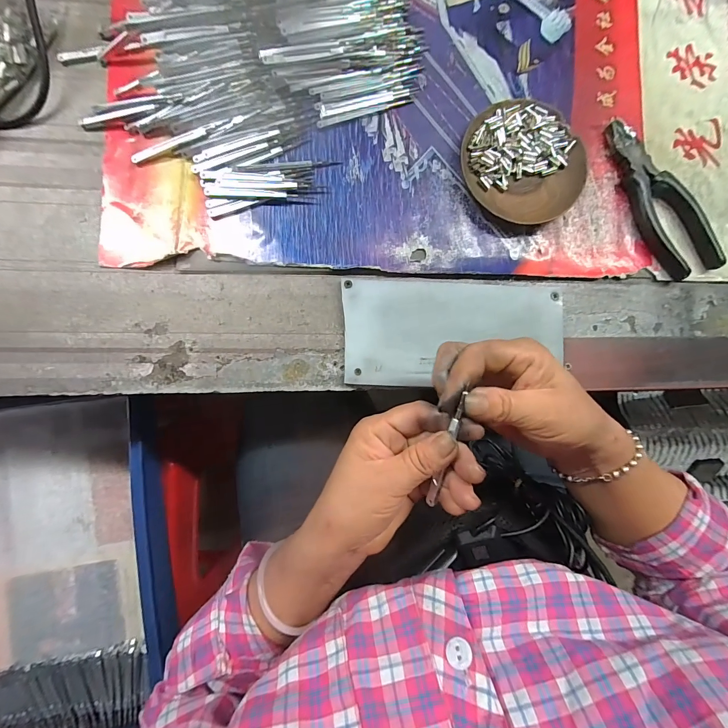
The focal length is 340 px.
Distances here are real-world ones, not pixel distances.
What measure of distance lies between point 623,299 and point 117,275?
46.0 centimetres

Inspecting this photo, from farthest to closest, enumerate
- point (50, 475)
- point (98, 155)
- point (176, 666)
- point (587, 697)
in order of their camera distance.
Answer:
point (50, 475), point (98, 155), point (176, 666), point (587, 697)

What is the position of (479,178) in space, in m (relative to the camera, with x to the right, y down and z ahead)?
(0.105, -0.169, 0.312)

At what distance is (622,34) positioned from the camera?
0.339 metres

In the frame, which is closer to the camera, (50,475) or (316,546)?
(316,546)

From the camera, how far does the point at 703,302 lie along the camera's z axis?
0.334 m

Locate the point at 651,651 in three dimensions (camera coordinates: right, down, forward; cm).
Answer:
(15.6, 15.7, 18.6)

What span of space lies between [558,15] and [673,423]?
0.971m

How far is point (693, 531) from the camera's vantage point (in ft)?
0.857

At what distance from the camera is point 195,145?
296 millimetres

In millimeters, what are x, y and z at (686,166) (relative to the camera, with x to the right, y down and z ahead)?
(317, -194, 336)

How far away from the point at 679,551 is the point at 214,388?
0.393 m

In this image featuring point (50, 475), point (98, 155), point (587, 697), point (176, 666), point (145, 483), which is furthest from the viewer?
point (50, 475)

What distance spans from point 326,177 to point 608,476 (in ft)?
1.105

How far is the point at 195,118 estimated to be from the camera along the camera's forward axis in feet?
0.956

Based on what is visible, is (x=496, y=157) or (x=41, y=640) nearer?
(x=496, y=157)

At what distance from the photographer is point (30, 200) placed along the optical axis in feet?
0.947

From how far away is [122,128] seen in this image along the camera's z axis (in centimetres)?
29.7

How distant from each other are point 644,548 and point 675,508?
4.1 cm

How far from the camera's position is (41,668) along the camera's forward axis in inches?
16.02

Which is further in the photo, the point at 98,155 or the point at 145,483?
the point at 145,483

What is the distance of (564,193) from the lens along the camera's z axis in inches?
12.42

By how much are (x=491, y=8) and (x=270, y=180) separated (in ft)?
0.906
